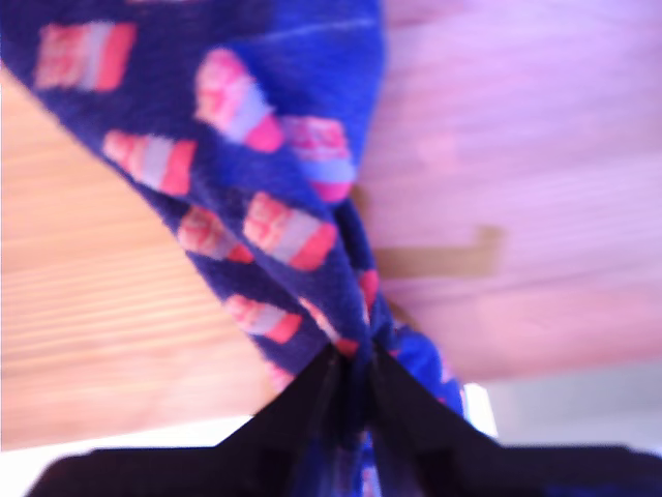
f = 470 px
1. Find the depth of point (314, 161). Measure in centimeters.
11.3
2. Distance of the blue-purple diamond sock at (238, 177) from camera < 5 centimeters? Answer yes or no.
No.
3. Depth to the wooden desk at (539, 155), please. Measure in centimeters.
13.1
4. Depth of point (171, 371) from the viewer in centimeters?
18.2
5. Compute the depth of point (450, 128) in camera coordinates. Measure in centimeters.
12.8
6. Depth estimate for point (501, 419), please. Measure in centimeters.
19.1
